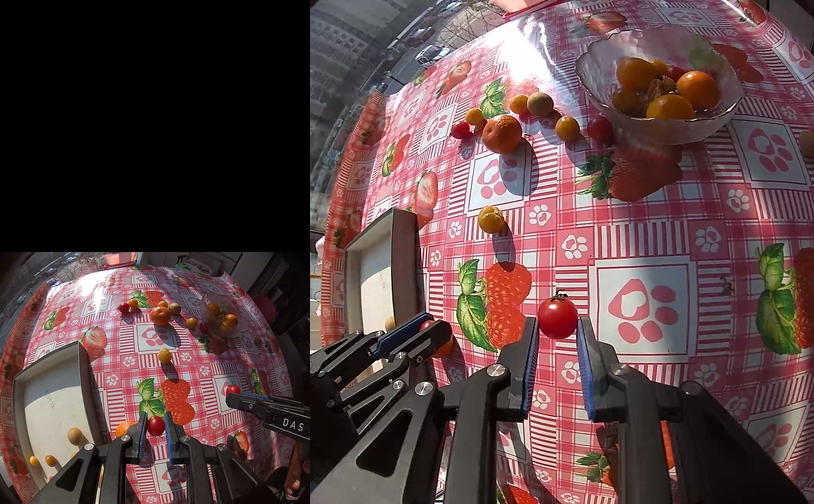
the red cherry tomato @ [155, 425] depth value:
0.108 m.
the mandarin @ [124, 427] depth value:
0.137 m.
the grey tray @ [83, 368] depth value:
0.151 m.
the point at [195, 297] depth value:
0.256 m.
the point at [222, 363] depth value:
0.208 m.
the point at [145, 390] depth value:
0.178 m.
